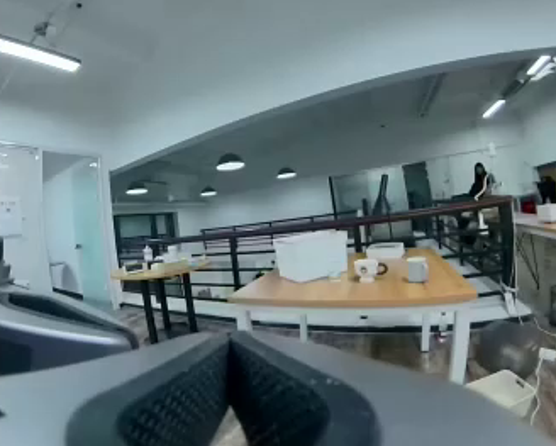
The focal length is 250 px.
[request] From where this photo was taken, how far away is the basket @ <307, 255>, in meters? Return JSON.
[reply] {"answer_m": 1.284}
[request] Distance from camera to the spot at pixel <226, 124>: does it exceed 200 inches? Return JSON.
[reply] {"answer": false}
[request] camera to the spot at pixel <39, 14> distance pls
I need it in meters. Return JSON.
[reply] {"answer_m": 1.433}
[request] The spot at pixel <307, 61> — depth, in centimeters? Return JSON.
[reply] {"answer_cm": 223.5}
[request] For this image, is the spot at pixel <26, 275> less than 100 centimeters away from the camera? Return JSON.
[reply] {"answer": false}
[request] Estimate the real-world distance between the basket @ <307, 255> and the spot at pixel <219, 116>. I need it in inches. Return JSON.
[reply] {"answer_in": 80.5}
